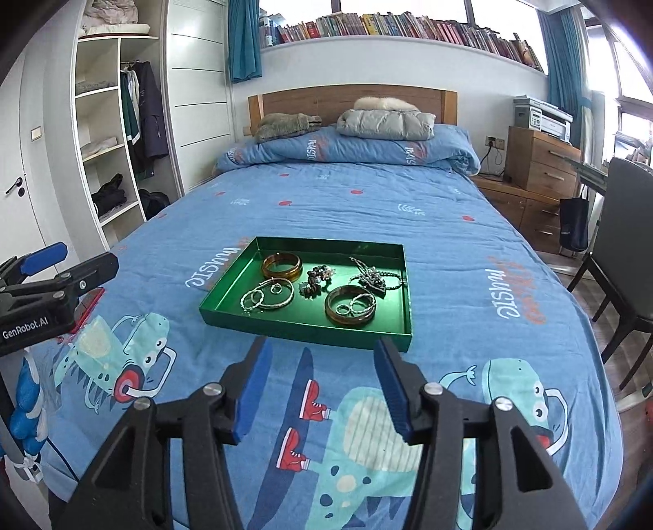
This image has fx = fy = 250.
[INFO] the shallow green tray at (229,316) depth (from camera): 32.7 centimetres
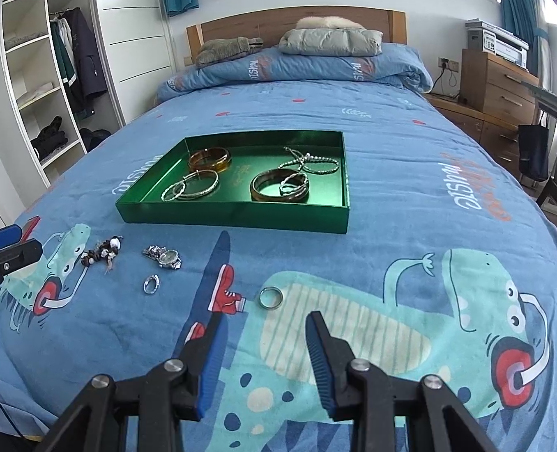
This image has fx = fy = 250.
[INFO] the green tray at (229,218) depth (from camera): 27.2 centimetres
